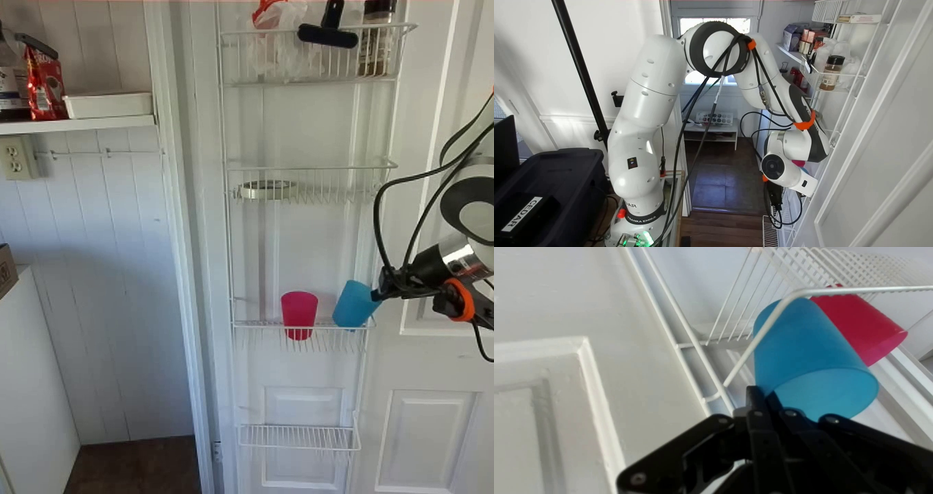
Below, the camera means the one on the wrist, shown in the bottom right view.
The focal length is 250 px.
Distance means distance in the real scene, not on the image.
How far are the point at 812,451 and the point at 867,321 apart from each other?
186 mm

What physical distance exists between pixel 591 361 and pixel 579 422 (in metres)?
0.055

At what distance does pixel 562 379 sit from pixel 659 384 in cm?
7.7

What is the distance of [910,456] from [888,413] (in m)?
0.235

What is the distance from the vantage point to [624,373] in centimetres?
21.8

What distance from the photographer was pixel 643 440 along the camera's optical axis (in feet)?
0.618

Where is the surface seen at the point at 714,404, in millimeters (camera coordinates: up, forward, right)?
(-29, 223, -1)

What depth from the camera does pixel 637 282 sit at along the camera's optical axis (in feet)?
0.973

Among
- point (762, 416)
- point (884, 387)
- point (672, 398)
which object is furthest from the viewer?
point (884, 387)

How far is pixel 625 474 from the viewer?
8.6 cm

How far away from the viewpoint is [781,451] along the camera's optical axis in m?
0.092

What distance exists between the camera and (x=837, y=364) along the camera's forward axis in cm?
13.4

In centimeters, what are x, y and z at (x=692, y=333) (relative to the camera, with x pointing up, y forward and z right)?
(3.5, 23.2, -2.2)

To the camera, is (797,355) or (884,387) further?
(884,387)

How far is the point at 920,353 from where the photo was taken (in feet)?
2.713

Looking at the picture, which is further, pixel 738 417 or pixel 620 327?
pixel 620 327

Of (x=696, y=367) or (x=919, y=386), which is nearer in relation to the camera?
(x=696, y=367)

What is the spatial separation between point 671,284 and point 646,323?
0.086m

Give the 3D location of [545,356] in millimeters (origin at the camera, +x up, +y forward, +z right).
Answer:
(13, 213, -144)

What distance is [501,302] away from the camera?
228mm

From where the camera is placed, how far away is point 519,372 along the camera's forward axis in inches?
7.78

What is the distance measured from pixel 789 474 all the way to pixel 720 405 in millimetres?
146

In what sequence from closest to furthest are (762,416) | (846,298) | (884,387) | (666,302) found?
1. (762,416)
2. (846,298)
3. (666,302)
4. (884,387)
